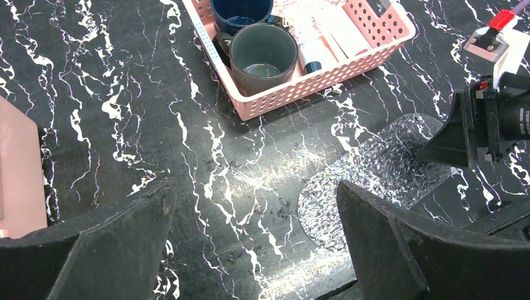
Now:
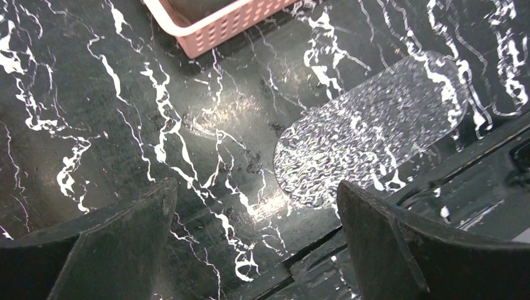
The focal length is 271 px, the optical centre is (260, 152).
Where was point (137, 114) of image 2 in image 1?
[195, 157]
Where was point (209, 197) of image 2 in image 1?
[243, 234]
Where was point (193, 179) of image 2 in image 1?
[231, 215]
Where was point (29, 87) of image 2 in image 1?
[122, 129]
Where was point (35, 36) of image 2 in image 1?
[135, 96]
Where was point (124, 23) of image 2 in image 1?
[197, 92]
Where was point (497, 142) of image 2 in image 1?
[510, 220]
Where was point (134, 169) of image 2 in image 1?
[185, 201]
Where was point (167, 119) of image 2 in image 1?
[218, 164]
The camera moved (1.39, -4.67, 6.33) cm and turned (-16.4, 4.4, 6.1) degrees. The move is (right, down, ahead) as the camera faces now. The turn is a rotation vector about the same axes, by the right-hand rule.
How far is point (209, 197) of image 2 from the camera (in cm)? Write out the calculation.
Same point in image 1: (243, 234)
Lens distortion: small
Without the rotation = (243, 234) rotated by (16.4, -4.4, -6.1) degrees = (228, 157)
Disparity in y = 157 − 197 = -40 px
Pixels from centre = 157 − 152 = 5 px
Depth = (focal length × move down − pixels from centre × move ahead) ÷ disparity = (271 × (-4.67) − 5 × 6.33) ÷ (-40) = (-1265.57 − 31.65) ÷ (-40) = -1297.22 ÷ (-40) = 32.4 cm
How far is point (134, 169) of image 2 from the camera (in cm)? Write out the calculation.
Same point in image 1: (185, 201)
Lens distortion: small
Without the rotation = (185, 201) rotated by (16.4, -4.4, -6.1) degrees = (165, 132)
Disparity in y = 132 − 169 = -37 px
Pixels from centre = 132 − 152 = -20 px
Depth = (focal length × move down − pixels from centre × move ahead) ÷ disparity = (271 × (-4.67) − (-20) × 6.33) ÷ (-37) = (-1265.57 − (-126.6)) ÷ (-37) = -1138.97 ÷ (-37) = 30.8 cm
